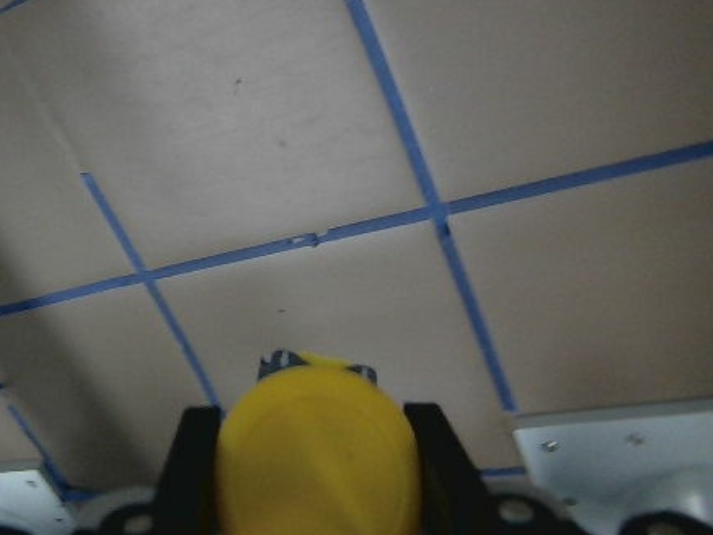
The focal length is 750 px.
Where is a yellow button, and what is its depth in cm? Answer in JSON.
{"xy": [317, 447], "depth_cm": 14.2}
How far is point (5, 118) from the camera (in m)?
0.580
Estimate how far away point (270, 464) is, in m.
0.142
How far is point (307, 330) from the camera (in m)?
0.600
